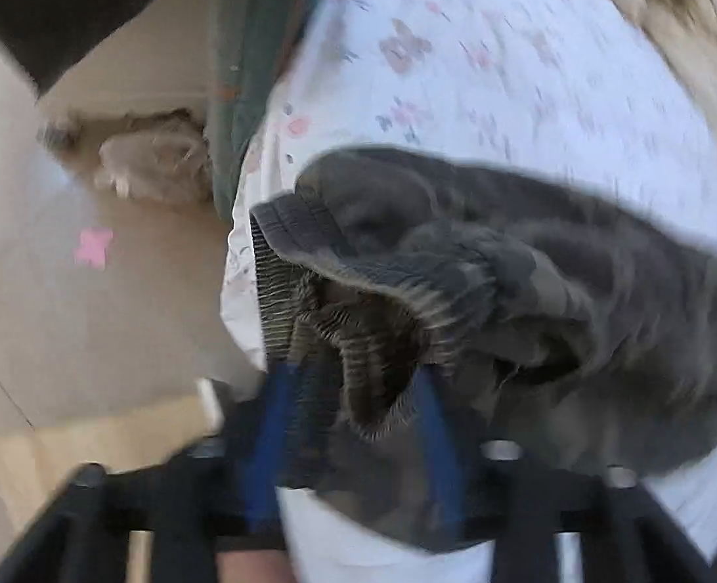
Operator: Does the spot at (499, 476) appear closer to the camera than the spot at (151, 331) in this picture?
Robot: yes
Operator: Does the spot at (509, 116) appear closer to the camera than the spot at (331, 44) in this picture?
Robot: no
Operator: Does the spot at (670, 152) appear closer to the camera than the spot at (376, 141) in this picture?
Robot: no
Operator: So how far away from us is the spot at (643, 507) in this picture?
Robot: ~5.5 cm
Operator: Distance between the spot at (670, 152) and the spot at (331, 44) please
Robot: ~52.9 cm
